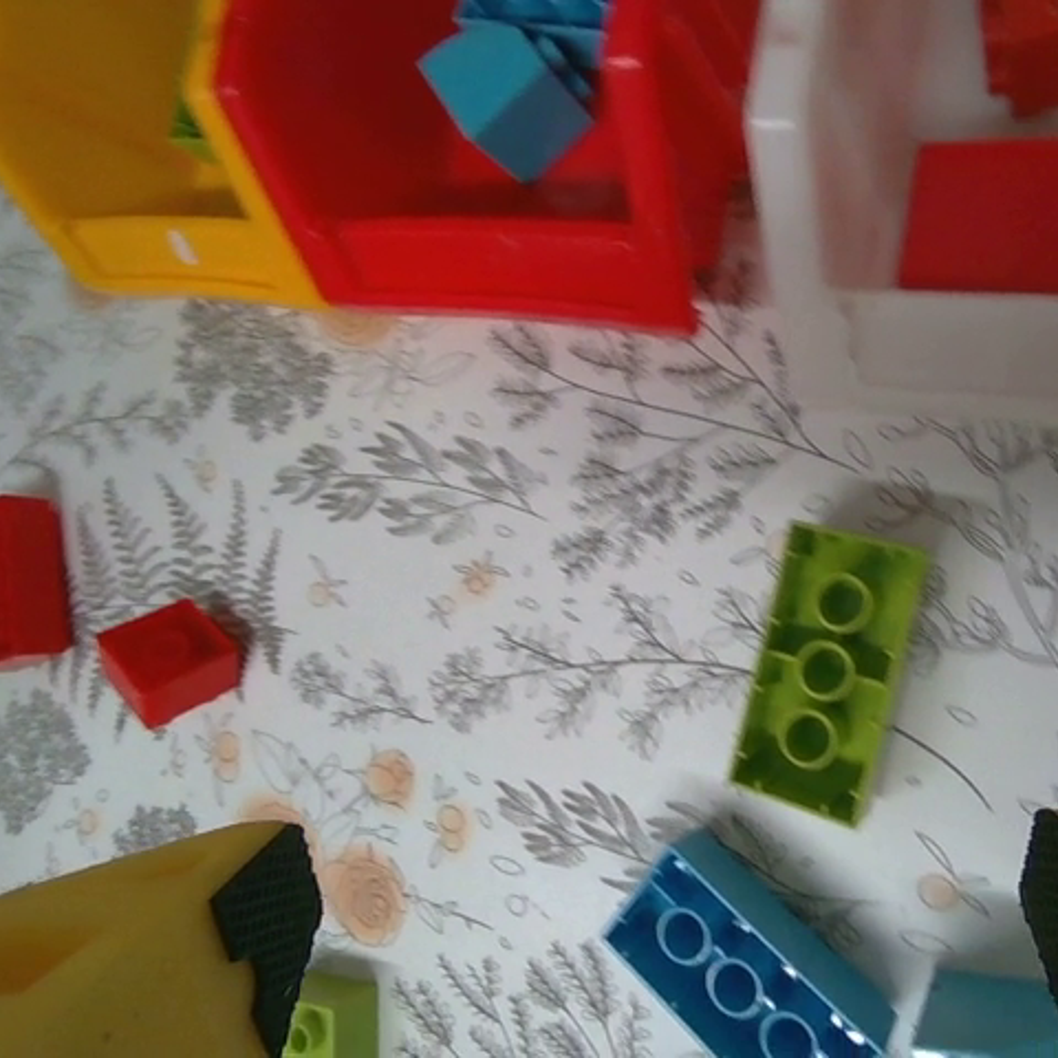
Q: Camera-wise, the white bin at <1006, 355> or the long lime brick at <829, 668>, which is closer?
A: The white bin.
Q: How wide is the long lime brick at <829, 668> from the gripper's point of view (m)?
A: 0.032 metres.
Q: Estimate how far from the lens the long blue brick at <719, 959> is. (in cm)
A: 20.0 centimetres.
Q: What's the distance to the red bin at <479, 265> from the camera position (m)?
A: 0.222 metres.
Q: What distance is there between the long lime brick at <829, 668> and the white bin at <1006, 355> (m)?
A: 0.078 metres.
